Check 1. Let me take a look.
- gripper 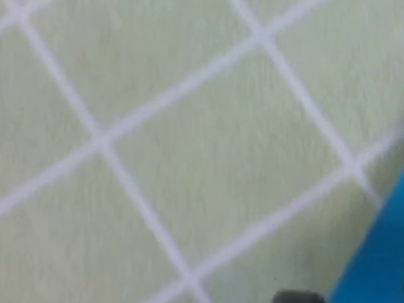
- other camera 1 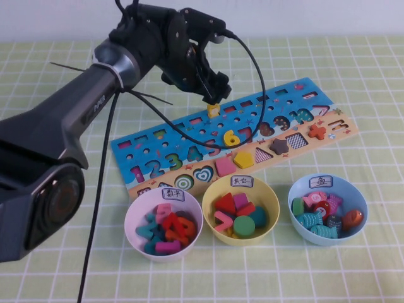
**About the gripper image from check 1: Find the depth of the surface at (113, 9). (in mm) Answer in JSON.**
{"estimate_mm": 241}

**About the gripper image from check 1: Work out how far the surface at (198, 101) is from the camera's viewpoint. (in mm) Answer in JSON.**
{"estimate_mm": 230}

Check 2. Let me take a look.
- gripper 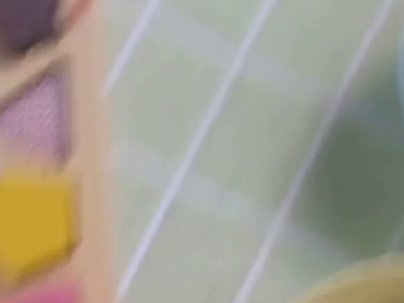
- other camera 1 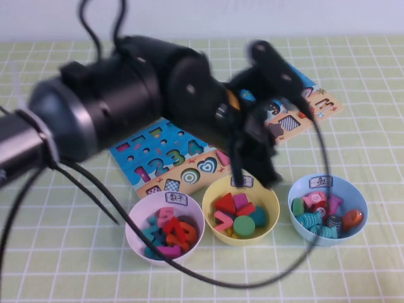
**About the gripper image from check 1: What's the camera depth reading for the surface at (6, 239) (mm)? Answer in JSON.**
{"estimate_mm": 228}

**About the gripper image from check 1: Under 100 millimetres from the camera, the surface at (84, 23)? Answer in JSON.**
{"estimate": false}

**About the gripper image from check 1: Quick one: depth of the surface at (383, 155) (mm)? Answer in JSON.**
{"estimate_mm": 217}

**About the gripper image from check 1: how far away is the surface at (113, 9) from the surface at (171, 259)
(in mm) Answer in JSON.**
{"estimate_mm": 73}

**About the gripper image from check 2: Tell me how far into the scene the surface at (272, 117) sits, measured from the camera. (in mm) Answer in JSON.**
{"estimate_mm": 329}

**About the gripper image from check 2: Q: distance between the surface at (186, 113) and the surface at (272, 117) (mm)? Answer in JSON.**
{"estimate_mm": 33}

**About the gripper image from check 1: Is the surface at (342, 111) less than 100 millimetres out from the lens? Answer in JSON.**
{"estimate": false}

